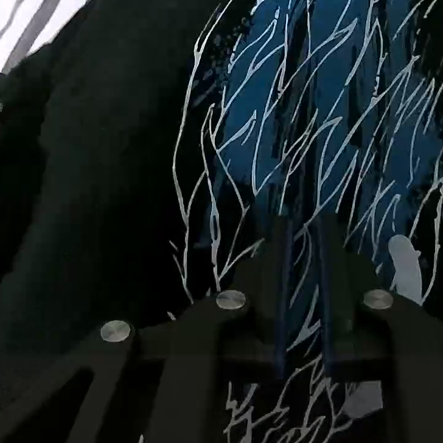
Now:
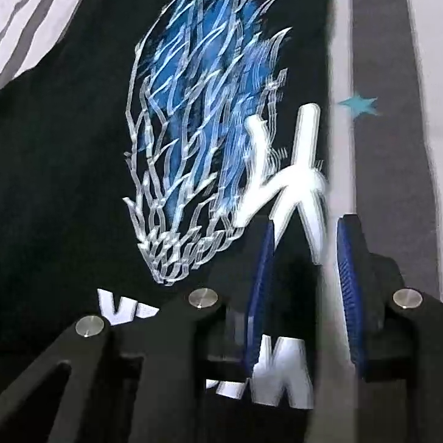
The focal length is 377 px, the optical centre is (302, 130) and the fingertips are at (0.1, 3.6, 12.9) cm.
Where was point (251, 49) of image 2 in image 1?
[401, 88]
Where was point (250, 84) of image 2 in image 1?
[400, 166]
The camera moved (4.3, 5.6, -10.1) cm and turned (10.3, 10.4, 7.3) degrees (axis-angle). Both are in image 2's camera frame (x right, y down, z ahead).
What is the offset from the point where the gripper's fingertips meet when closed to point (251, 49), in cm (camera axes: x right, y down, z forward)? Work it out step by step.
Same point in image 1: (401, 88)
Lens distortion: small
Corrected for the turn = (401, 88) rotated by (-10.3, -10.4, -7.3) degrees = (328, 149)
Disparity in y = 149 − 49 = 100 px
Pixels from centre = 149 − 130 = 19 px
Depth = (focal length × move down − pixels from centre × move ahead) / disparity = (377 × 5.6 − 19 × (-10.1)) / 100 = (2111.2 − (-191.9)) / 100 = 2303.1 / 100 = 23.0 cm
Right of the camera = (x − centre x) × depth / focal length = (251 − 302) × 23.0 / 377 = -3.1 cm
Down from the camera = (y − centre y) × depth / focal length = (49 − 130) × 23.0 / 377 = -4.9 cm
Offset = (right, down, depth) − fingertips = (-3.1, -4.9, 23.0) − (0.1, 3.6, 12.9) = (-3.2, -8.5, 10.1) cm
Between the fingers? no
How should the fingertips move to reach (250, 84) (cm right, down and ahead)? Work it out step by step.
Same point in image 1: (400, 166)
Lens distortion: small
Corrected for the turn = (400, 166) rotated by (-10.3, -10.4, -7.3) degrees = (339, 225)
Disparity in y = 225 − 84 = 141 px
Pixels from centre = 225 − 130 = 95 px
Depth = (focal length × move down − pixels from centre × move ahead) / disparity = (377 × 5.6 − 95 × (-10.1)) / 141 = (2111.2 − (-959.5)) / 141 = 3070.7 / 141 = 21.8 cm
Right of the camera = (x − centre x) × depth / focal length = (250 − 302) × 21.8 / 377 = -3.0 cm
Down from the camera = (y − centre y) × depth / focal length = (84 − 130) × 21.8 / 377 = -2.7 cm
Offset = (right, down, depth) − fingertips = (-3.0, -2.7, 21.8) − (0.1, 3.6, 12.9) = (-3.1, -6.3, 8.9) cm
Between the fingers? no
